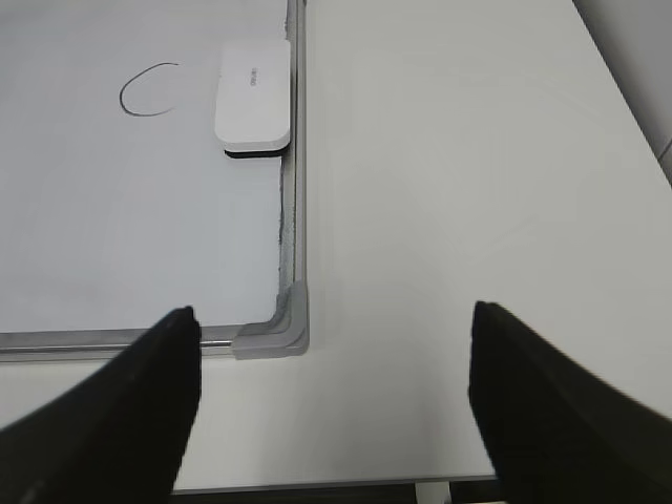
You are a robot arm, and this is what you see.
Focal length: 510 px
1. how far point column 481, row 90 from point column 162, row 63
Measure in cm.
Around 30.2 centimeters, point to point.
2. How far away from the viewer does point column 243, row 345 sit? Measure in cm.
Estimated at 31.8 centimeters.
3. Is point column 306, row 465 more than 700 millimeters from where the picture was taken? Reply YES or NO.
NO
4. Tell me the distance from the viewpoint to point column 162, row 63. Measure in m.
Depth: 0.498 meters.
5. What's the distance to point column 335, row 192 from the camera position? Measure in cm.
40.6 centimeters from the camera.
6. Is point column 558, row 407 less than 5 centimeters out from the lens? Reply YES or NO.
NO
